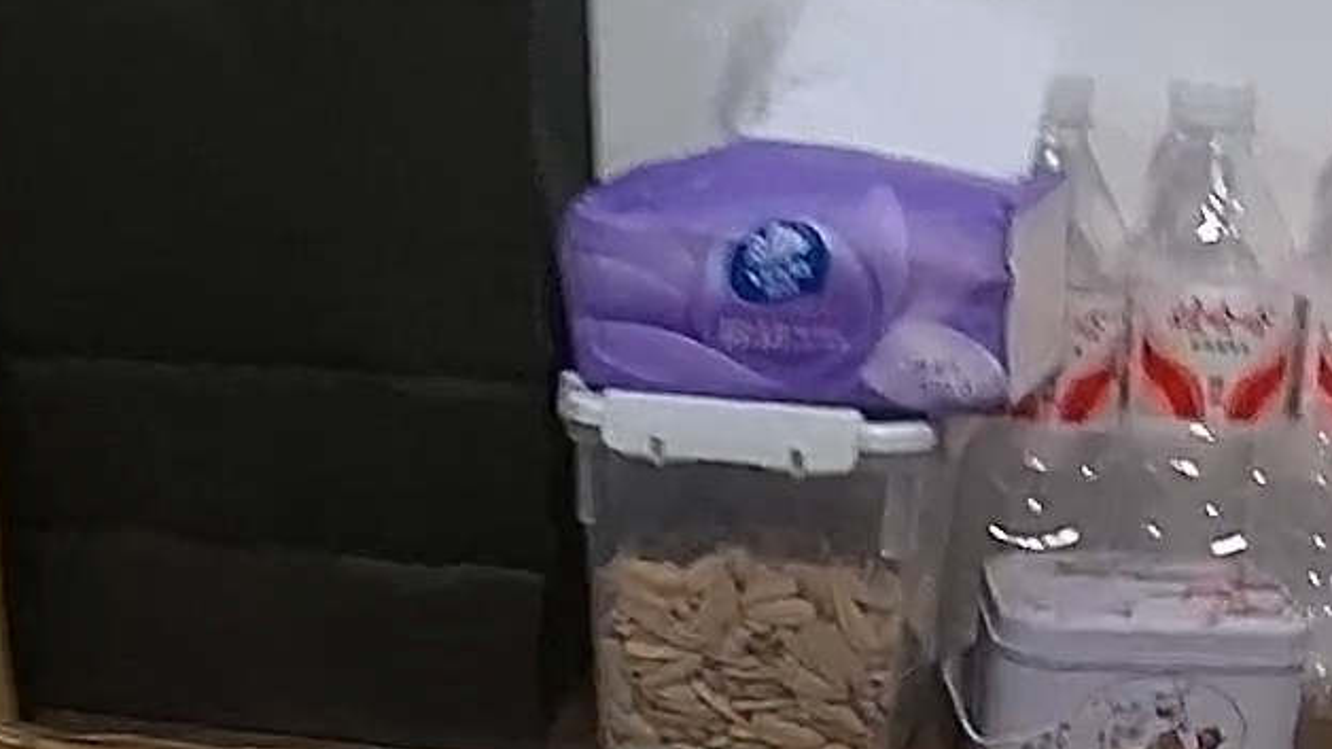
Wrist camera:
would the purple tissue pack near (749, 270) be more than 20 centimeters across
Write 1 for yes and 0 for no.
0
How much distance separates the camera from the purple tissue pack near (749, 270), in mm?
447 millimeters
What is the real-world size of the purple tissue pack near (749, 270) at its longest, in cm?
15.2 centimeters
